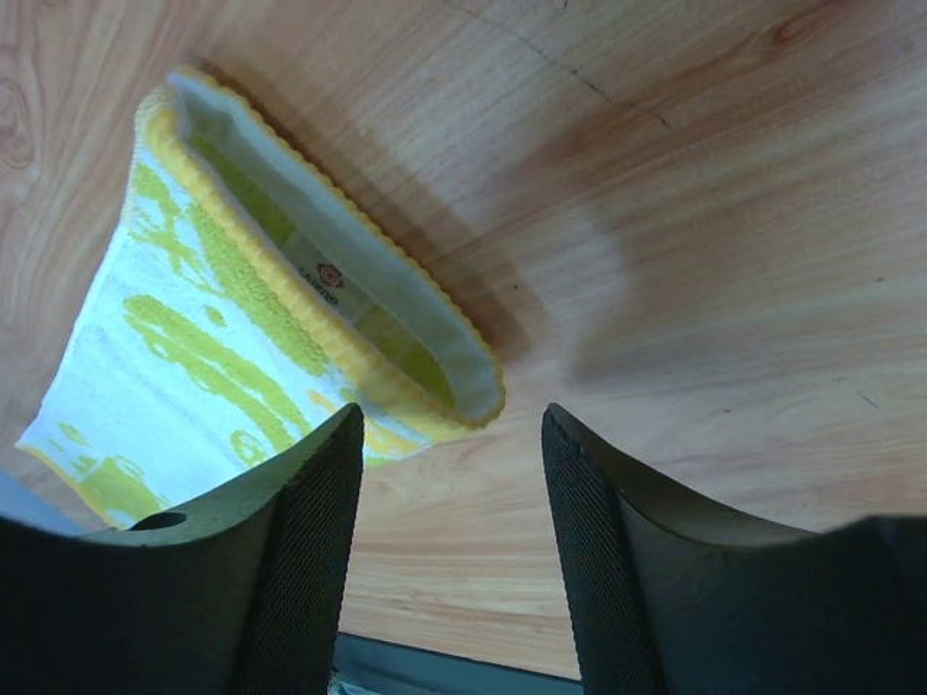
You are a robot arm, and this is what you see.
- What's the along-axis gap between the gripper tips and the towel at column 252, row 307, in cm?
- 2.8 cm
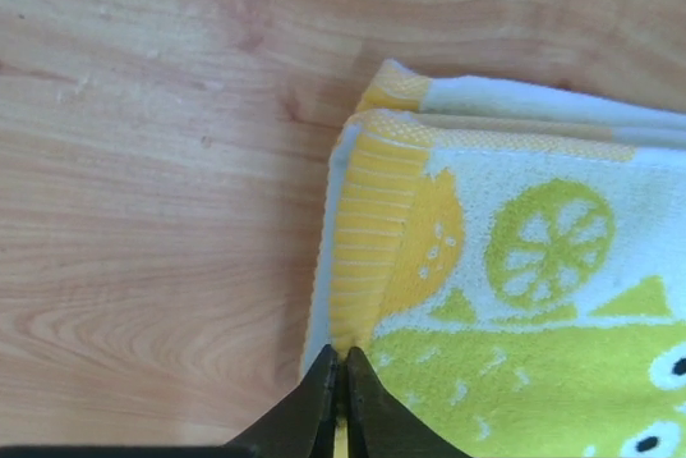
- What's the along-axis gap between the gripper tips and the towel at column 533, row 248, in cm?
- 2.7 cm
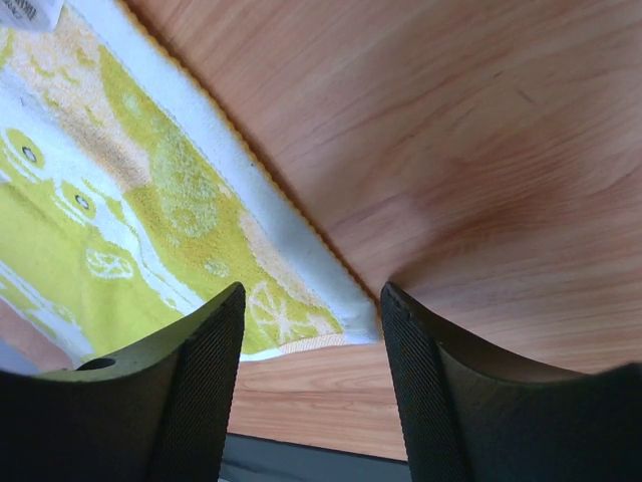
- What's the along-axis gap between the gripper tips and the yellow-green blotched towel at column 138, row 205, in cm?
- 5.2 cm
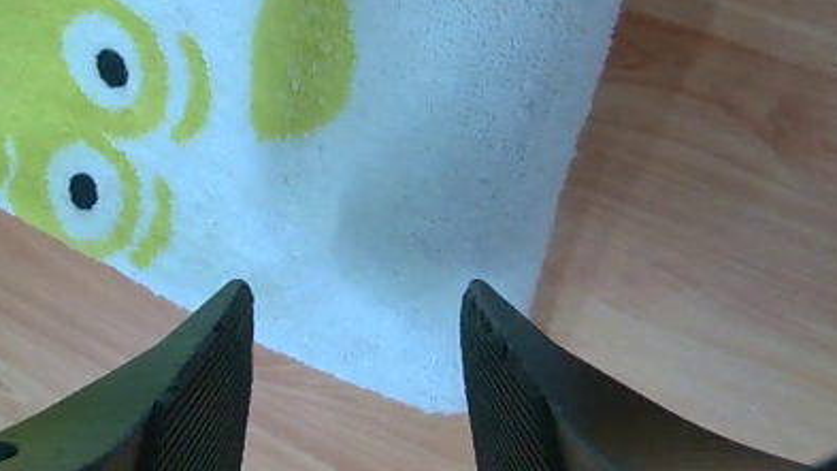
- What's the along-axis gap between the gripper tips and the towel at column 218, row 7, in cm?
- 5.3 cm
